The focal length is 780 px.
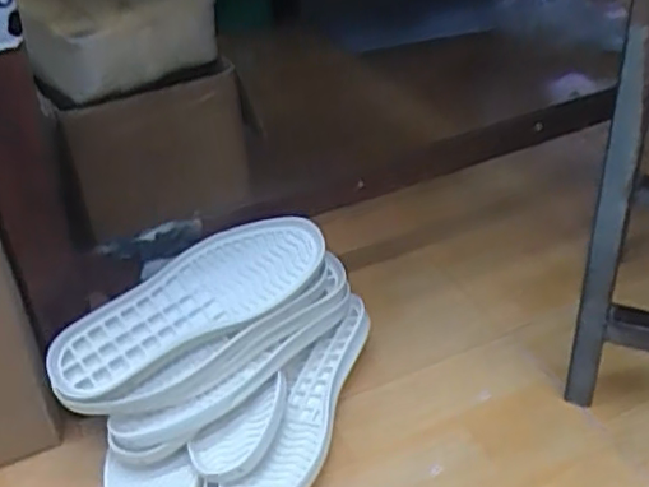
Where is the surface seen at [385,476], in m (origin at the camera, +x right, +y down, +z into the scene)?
(0.061, 0.230, 0.768)

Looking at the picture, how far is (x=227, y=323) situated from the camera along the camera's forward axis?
79.1 cm

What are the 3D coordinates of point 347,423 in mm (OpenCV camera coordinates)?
(25, 192, 828)

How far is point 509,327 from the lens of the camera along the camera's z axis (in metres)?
0.948

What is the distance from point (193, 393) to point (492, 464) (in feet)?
1.004

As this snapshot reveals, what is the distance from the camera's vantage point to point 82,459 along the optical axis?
806 mm

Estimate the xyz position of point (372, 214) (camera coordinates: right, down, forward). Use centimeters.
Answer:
(7.0, -4.2, 112.9)

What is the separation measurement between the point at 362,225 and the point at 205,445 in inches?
17.62

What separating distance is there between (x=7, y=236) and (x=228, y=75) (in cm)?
38.3

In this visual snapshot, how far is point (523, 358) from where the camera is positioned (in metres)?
0.894

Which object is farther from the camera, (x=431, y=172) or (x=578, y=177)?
(x=578, y=177)

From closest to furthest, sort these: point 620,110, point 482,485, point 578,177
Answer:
point 620,110 < point 482,485 < point 578,177

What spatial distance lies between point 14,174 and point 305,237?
0.963 ft

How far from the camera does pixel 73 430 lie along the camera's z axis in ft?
2.701

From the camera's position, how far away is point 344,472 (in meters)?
0.777

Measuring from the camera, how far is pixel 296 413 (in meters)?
0.813

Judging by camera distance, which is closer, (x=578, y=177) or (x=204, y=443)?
(x=204, y=443)

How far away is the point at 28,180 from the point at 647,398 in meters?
0.657

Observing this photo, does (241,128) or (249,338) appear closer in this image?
(249,338)

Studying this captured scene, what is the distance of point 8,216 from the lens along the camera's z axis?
676 millimetres

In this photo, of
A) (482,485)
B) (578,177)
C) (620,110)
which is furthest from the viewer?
(578,177)

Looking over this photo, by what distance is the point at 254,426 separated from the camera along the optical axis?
78.8 cm

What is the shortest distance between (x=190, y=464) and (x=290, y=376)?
141 millimetres
